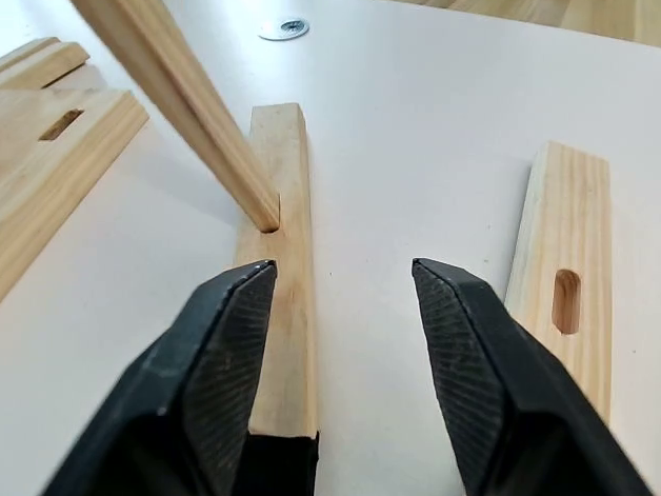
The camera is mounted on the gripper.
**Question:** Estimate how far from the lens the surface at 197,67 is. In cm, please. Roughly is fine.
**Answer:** It's about 11 centimeters away.

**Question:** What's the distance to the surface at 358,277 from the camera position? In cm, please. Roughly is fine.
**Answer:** Depth: 17 centimeters.

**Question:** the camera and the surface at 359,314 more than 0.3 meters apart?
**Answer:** no

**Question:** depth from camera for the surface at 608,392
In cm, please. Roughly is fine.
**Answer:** Somewhere near 12 centimeters.

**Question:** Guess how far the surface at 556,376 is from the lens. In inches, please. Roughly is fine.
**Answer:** Roughly 2 inches from the viewpoint.

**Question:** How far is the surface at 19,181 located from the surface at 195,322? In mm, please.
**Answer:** Around 235 millimeters, point to point.

